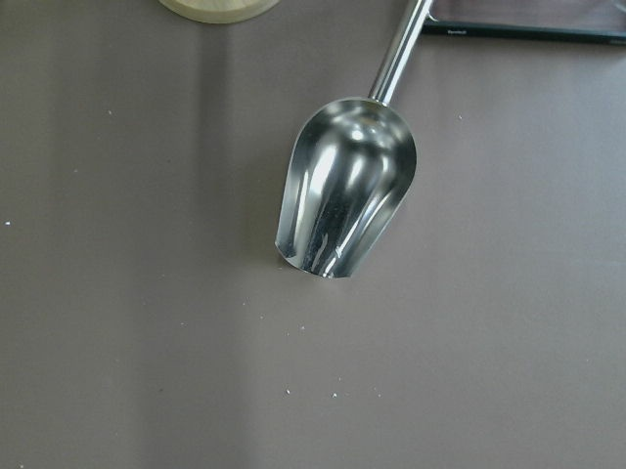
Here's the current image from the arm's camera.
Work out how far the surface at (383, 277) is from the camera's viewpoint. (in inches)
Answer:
15.3 in
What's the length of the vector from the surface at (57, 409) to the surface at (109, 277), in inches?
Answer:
4.6 in
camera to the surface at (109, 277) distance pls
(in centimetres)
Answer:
37.9 cm
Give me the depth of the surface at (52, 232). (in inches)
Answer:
14.9 in
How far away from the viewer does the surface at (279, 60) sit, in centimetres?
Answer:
38.9 cm
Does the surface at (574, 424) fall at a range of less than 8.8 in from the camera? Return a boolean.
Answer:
False
